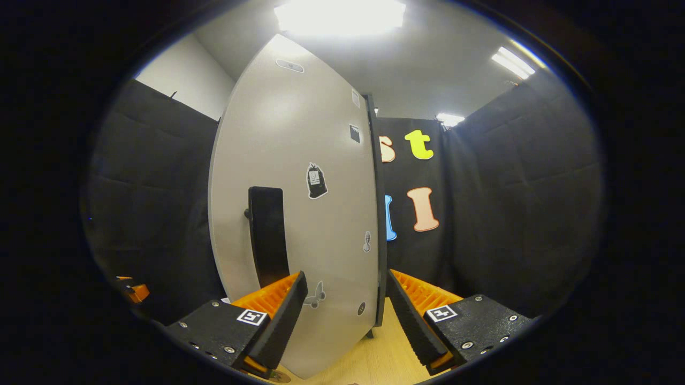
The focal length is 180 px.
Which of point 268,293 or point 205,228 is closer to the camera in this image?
point 268,293

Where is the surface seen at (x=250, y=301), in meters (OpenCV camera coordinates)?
(-0.064, 0.082, 0.082)

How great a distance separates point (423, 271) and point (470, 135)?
1.007m

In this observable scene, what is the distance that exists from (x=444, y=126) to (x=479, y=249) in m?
1.085

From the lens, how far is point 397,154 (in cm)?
105.4

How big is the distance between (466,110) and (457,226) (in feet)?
5.592

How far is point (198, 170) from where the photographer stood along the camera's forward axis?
901 mm

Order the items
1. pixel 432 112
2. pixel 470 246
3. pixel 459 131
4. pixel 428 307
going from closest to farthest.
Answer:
pixel 428 307 → pixel 470 246 → pixel 459 131 → pixel 432 112

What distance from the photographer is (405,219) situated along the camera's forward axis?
92.1 cm

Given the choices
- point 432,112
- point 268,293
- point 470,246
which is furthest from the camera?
point 432,112

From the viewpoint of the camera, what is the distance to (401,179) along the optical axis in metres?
0.994

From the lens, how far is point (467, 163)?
0.843 metres

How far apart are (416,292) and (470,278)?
94.5 cm

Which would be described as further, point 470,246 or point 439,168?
point 439,168

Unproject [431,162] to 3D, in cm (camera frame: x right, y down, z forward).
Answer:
(59.4, -25.6, 102.2)

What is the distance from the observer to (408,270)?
844 mm

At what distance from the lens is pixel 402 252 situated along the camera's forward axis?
873 millimetres

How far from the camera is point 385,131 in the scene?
1121 millimetres

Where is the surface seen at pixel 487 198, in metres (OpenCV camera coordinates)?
(0.771, 0.011, 0.675)

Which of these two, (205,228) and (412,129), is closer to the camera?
(205,228)

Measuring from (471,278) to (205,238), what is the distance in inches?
63.49

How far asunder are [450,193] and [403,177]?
13.53 inches

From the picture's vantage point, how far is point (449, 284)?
0.764 metres
